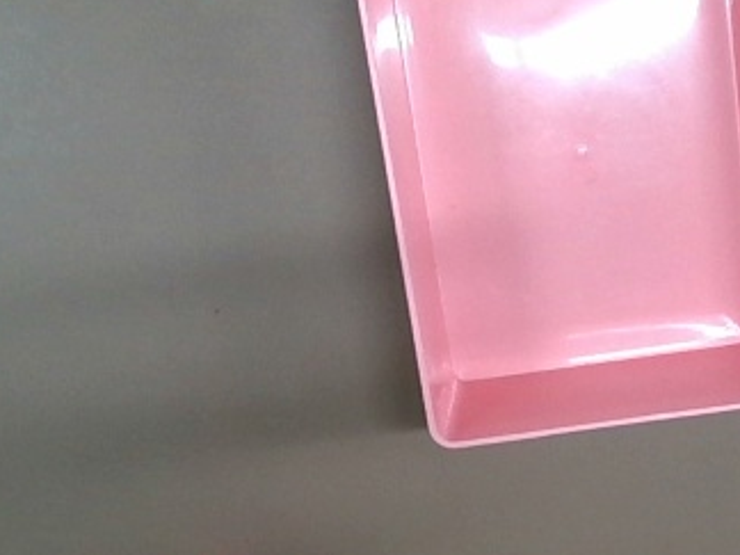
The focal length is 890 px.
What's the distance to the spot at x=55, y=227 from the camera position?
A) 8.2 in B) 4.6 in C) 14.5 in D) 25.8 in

D) 25.8 in

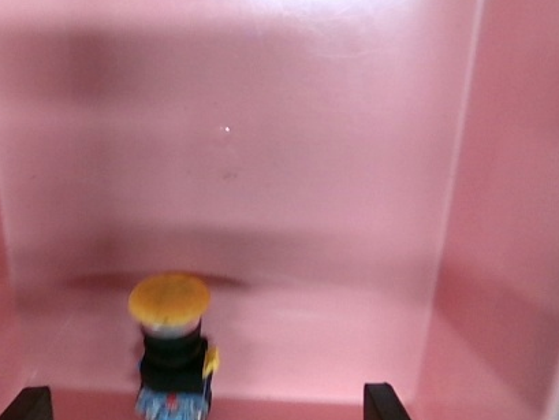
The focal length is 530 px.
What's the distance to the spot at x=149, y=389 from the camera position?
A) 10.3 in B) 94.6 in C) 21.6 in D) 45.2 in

A) 10.3 in

